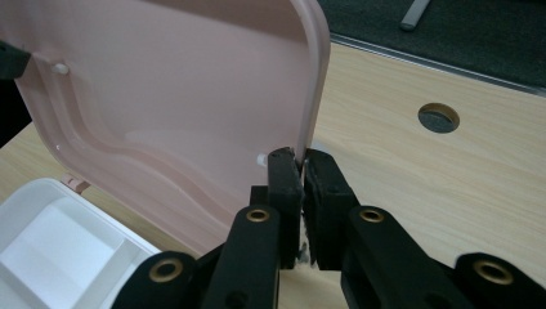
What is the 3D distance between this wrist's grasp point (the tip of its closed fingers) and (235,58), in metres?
0.074

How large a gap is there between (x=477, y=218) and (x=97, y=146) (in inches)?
14.71

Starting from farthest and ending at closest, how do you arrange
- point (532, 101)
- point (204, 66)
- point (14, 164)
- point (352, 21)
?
point (352, 21), point (14, 164), point (532, 101), point (204, 66)

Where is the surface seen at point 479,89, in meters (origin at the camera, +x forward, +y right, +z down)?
(0.376, 0.282, -0.089)

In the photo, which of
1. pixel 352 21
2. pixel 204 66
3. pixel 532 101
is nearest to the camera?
pixel 204 66

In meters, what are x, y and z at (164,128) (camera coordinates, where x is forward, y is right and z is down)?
(0.200, -0.077, -0.020)

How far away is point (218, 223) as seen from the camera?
0.645ft

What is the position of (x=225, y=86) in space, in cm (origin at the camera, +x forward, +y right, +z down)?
(16.2, -2.7, -4.0)

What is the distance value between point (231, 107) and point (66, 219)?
0.312 metres

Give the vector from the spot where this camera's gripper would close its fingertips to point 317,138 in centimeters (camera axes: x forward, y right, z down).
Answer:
(25.1, 5.0, -3.0)

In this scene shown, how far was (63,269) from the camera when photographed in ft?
1.028

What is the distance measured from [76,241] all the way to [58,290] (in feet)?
0.171

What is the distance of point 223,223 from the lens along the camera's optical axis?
0.642ft

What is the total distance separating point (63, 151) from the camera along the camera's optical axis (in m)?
0.224

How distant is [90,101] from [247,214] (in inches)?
8.14

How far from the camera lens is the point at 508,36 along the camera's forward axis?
52.37 inches

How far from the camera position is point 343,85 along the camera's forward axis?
40.4 cm

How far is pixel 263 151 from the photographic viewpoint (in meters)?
0.167

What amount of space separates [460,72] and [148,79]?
1.458 m

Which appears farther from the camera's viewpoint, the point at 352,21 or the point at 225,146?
the point at 352,21

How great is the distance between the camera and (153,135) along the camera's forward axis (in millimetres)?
209

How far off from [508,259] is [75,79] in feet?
1.369

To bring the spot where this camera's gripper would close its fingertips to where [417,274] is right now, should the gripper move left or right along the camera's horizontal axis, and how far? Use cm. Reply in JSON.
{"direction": "right", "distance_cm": 1.9}

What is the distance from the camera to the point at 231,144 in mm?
178

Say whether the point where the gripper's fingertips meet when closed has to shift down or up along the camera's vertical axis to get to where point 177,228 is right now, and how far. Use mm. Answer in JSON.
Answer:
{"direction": "down", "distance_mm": 44}

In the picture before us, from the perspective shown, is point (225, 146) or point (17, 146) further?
point (17, 146)
